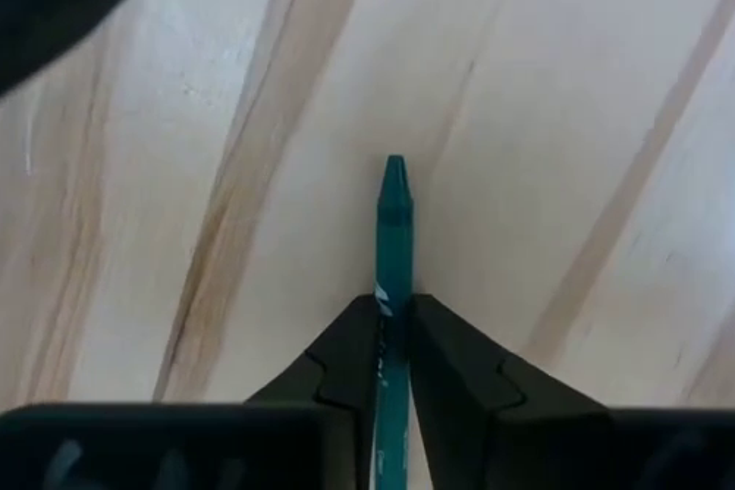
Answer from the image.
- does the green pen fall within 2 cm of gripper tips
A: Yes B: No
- B
